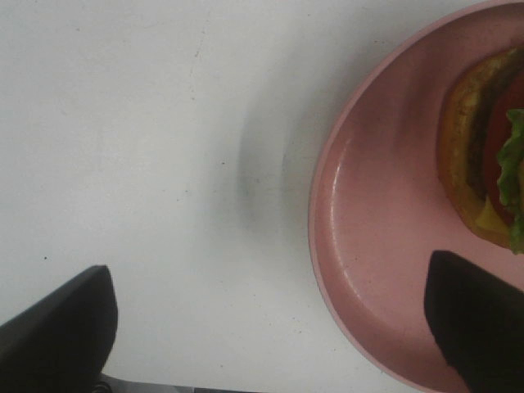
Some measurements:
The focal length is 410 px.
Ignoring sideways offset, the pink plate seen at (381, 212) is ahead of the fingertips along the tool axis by 10.7 centimetres.
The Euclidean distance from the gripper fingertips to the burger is 13.5 centimetres.
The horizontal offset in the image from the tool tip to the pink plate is 6.9 centimetres to the right.
